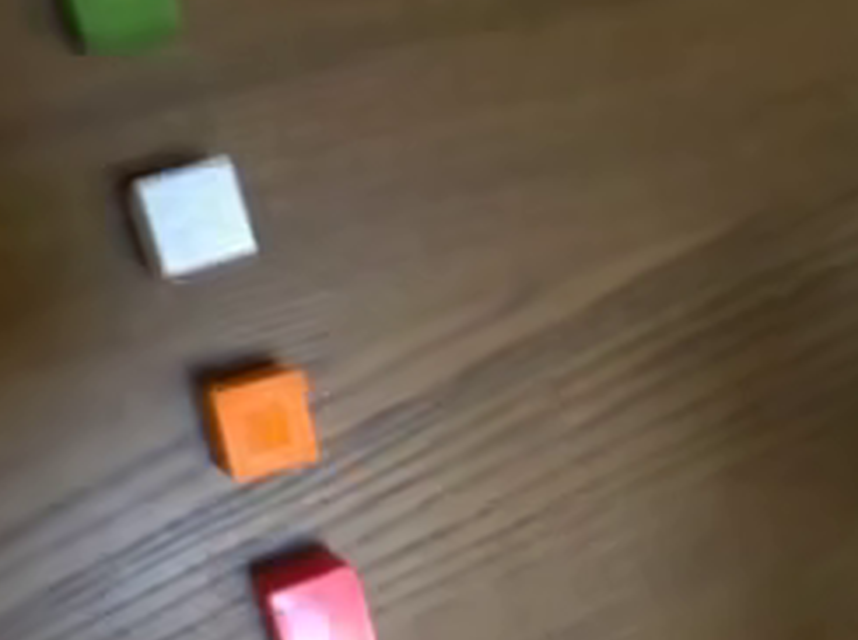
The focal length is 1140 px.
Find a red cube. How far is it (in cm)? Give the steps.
Location: (309, 582)
Edges: (267, 625), (363, 593)
Apparent size = √((363 − 267)² + (625 − 593)²) = 101 px
Physical size ≈ 2.9 cm
Distance from the camera = focal length × physical size ÷ apparent size = 1140 × 2.9 ÷ 101 = 32.7 cm
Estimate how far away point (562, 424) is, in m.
0.364
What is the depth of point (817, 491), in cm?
39.2
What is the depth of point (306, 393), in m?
0.342
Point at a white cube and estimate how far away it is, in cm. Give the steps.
Location: (194, 222)
Edges: (177, 167), (206, 268)
Apparent size = √((206 − 177)² + (268 − 167)²) = 105 px
Physical size ≈ 2.8 cm
Distance from the camera = focal length × physical size ÷ apparent size = 1140 × 2.8 ÷ 105 = 30.4 cm
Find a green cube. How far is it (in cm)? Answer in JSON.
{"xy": [124, 5], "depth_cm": 29.4}
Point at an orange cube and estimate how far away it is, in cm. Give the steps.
Location: (253, 403)
Edges: (251, 371), (271, 474)
Apparent size = √((271 − 251)² + (474 − 371)²) = 105 px
Physical size ≈ 2.9 cm
Distance from the camera = focal length × physical size ÷ apparent size = 1140 × 2.9 ÷ 105 = 31.5 cm
